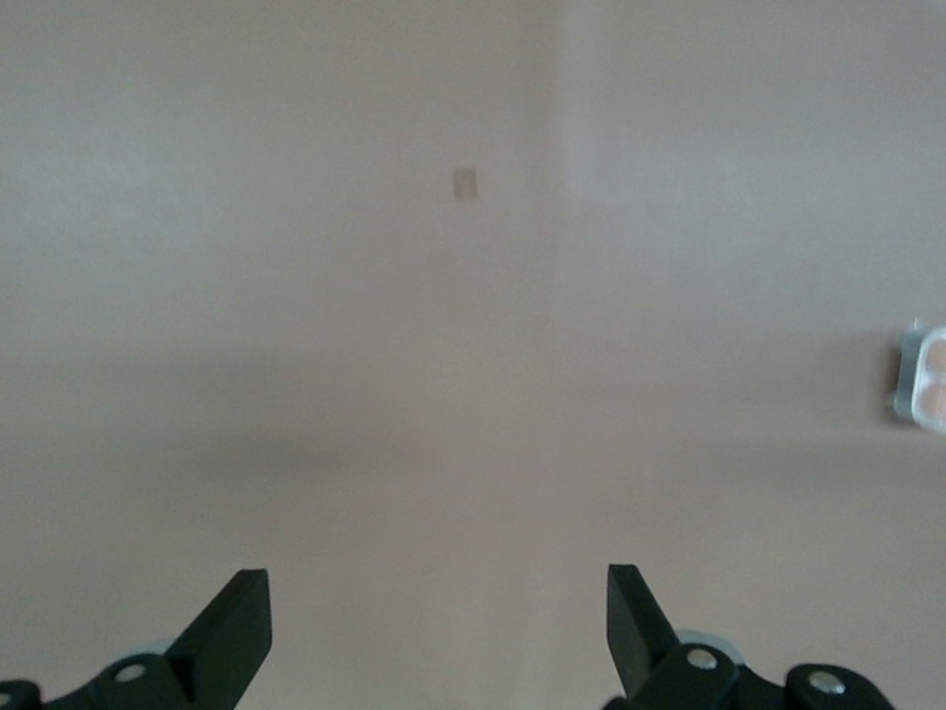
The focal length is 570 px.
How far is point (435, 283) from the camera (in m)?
0.59
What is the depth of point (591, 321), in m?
0.60
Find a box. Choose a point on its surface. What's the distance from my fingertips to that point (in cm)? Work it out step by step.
Where the fingertips would meet: at (441, 578), depth ≈ 16.4 cm
Box: at (924, 382), depth ≈ 59.9 cm
Ahead = object depth - fingertip depth = 59.9 - 16.4 = 43.5 cm
Right of the fingertips ≈ 48.2 cm
Down from the fingertips ≈ -4.0 cm
Total distance = √(ahead² + right² + down²) = √(43.5² + 48.2² + (-4.0)²) = 65.0 cm
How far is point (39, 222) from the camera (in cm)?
57.0
